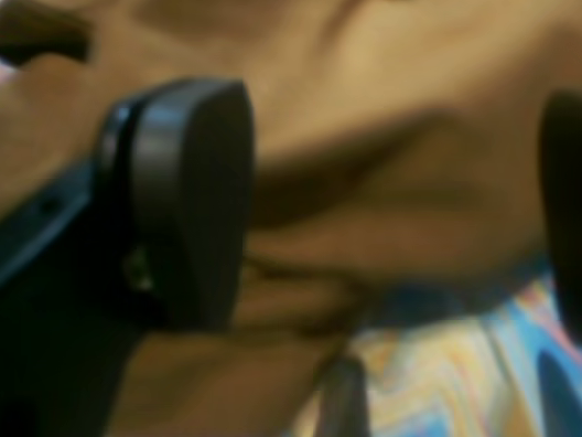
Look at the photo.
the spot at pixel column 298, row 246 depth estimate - 0.185 metres
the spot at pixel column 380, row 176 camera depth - 0.176 metres
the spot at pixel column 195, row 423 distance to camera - 0.209 metres
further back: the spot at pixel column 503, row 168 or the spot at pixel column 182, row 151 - the spot at pixel column 503, row 168
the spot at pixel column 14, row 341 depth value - 0.072 metres
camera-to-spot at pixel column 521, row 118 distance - 0.169 metres
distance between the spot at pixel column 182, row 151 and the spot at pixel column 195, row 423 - 0.146 metres
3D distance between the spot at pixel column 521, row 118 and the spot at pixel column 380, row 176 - 0.045 metres
